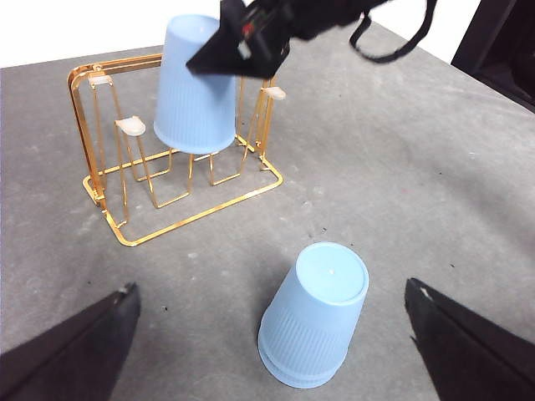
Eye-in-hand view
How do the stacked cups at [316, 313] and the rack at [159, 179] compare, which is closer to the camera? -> the stacked cups
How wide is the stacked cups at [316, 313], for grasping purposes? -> about 2.9 inches
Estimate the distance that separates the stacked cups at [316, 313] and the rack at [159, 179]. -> about 12.1 inches
